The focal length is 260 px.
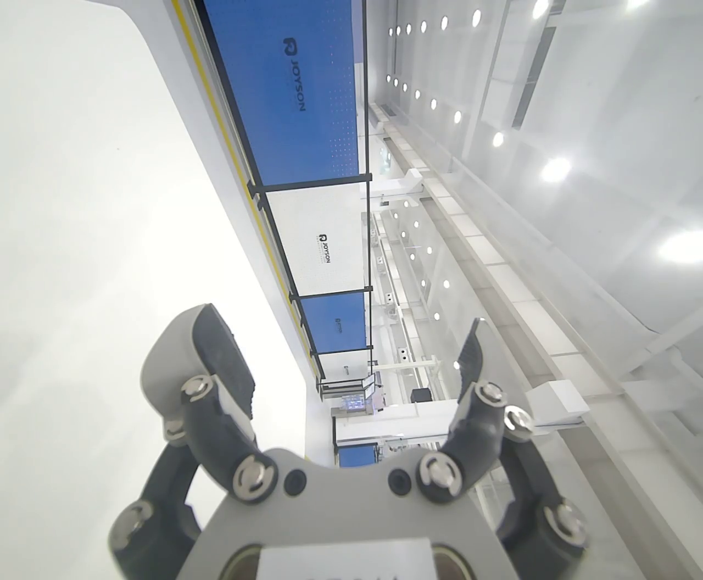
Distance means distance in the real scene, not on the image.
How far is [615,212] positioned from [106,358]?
406.6cm

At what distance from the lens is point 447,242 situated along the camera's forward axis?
208.50 inches

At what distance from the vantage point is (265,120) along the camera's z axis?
1.882 meters

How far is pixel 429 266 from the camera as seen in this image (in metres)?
6.131

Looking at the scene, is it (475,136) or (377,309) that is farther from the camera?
(377,309)

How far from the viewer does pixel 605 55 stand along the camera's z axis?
2424 millimetres

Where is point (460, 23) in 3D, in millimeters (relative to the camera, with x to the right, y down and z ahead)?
(2147, -5312, 4500)

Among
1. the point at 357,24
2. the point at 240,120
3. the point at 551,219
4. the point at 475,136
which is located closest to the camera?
the point at 357,24

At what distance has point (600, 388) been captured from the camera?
9.325 ft

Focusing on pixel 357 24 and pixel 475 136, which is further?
pixel 475 136

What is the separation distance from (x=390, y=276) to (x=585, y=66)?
4.772 meters

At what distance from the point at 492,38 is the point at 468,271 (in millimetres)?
3777

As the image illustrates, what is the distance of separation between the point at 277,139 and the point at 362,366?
3.155 meters

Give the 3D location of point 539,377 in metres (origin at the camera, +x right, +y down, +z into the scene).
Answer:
(2.842, 1.043, 3.630)

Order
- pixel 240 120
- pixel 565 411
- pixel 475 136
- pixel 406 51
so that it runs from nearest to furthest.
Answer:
pixel 240 120 → pixel 565 411 → pixel 475 136 → pixel 406 51

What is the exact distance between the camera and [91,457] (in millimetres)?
191

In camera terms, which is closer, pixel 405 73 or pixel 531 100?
pixel 531 100

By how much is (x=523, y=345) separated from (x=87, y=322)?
186.09 inches

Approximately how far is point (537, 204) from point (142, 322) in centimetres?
464.8

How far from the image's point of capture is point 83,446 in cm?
18.5

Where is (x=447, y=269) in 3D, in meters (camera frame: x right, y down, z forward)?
(2.185, -0.782, 5.336)

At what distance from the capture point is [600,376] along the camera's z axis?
2.907m

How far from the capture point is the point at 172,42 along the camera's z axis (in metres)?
1.280
